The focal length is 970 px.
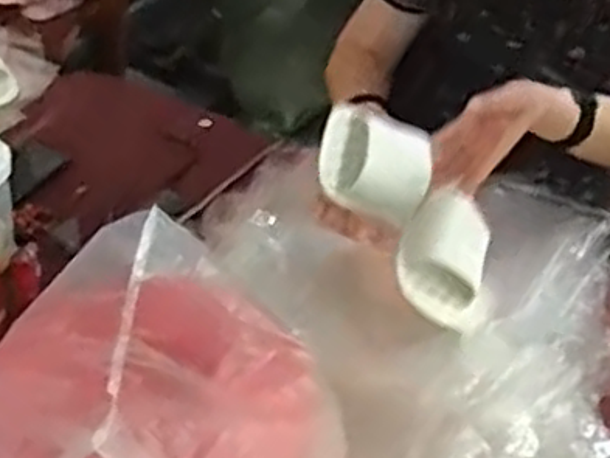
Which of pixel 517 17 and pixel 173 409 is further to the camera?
pixel 517 17

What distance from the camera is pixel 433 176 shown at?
0.976 meters

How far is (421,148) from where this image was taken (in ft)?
3.225

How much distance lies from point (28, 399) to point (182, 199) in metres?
0.445

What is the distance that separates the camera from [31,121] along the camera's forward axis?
48.11 inches

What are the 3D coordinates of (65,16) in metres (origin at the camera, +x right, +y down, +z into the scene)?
(-0.447, -0.397, 1.815)

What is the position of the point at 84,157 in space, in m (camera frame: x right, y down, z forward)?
(-0.274, -0.089, 1.197)

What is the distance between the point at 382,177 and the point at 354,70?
0.395 metres

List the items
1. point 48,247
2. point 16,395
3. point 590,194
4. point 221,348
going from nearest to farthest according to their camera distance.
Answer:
point 16,395
point 221,348
point 48,247
point 590,194

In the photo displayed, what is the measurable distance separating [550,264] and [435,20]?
382 millimetres

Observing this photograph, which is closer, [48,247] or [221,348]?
[221,348]

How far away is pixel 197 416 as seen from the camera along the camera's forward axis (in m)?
0.715

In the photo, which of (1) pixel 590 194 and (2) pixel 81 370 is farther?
(1) pixel 590 194

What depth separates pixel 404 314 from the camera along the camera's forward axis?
3.152ft

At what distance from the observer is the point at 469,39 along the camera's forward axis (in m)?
1.239

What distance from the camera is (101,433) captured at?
647 mm

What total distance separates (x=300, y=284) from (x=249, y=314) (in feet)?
0.447

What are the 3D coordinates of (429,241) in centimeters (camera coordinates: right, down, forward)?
(11.7, 1.3, 96.2)

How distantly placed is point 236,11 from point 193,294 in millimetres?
1464

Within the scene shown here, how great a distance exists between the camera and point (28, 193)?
1.120 metres

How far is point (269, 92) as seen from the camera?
2.274m

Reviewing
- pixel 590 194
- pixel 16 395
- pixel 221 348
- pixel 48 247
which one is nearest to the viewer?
pixel 16 395

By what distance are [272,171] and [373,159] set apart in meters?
0.256
